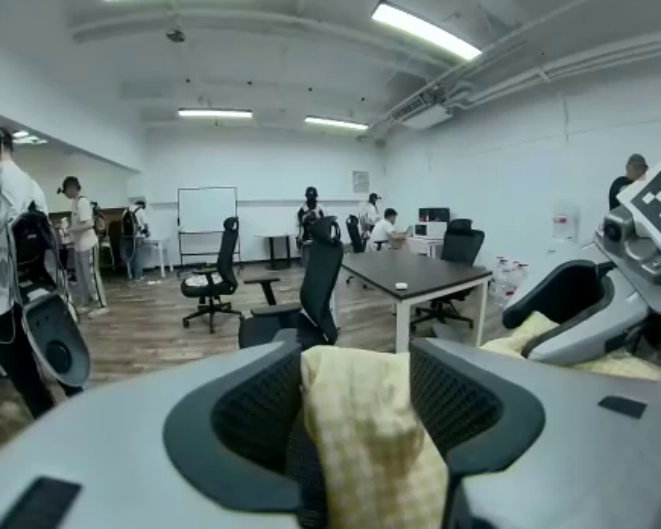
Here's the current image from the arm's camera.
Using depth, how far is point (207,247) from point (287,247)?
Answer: approx. 187.3 centimetres
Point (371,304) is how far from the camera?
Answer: approx. 314.0 centimetres
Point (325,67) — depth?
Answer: approx. 306.8 centimetres
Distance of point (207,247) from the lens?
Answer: approx. 503.5 centimetres
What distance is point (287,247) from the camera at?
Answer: approx. 553.6 centimetres
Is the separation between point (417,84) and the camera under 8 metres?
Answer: yep
